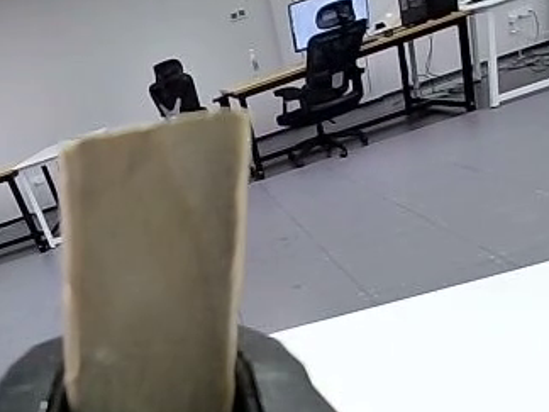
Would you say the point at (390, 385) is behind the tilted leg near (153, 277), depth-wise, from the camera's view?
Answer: yes
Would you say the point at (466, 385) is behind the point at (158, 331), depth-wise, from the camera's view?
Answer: yes
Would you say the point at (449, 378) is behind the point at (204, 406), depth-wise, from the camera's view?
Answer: yes
